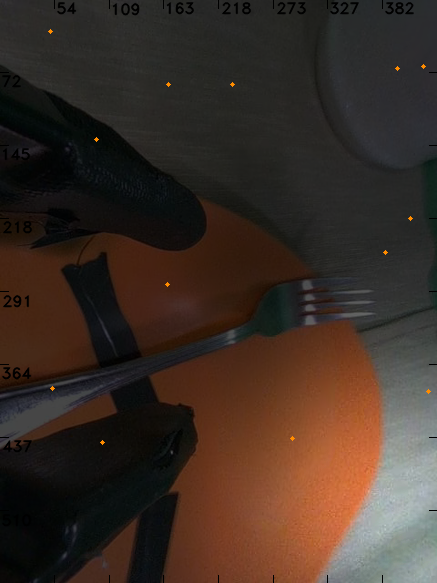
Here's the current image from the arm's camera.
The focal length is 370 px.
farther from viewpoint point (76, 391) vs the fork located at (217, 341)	The fork located at (217, 341)
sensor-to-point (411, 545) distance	24 cm
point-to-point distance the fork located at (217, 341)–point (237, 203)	7 cm
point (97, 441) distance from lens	8 cm
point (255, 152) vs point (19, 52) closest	Point (19, 52)
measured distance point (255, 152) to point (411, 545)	27 cm
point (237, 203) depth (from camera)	18 cm
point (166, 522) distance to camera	16 cm
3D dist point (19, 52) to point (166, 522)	19 cm
